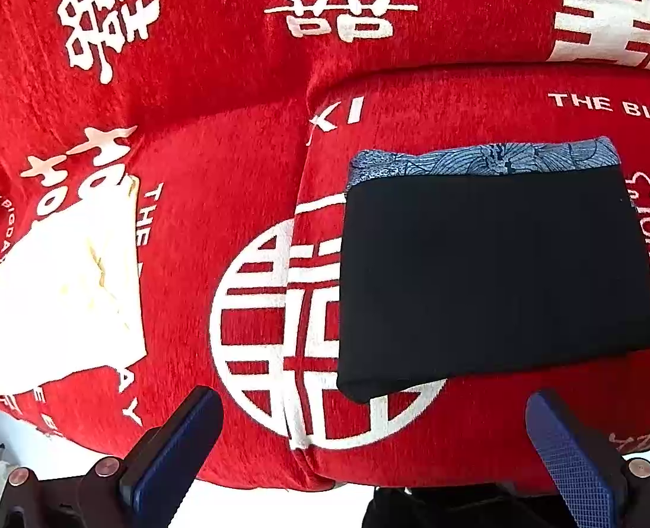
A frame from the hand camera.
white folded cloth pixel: (61, 299)
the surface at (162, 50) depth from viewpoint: 0.408 metres
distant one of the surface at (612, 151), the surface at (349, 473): the surface at (349, 473)
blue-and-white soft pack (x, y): no blue-and-white soft pack in view
